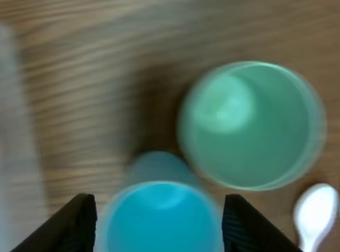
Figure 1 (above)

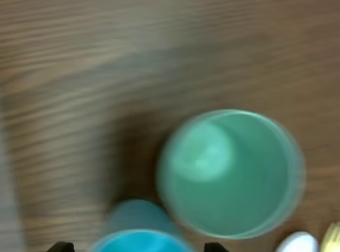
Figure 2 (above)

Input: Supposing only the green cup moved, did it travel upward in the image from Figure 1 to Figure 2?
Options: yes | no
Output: no
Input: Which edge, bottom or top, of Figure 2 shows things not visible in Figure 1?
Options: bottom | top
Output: top
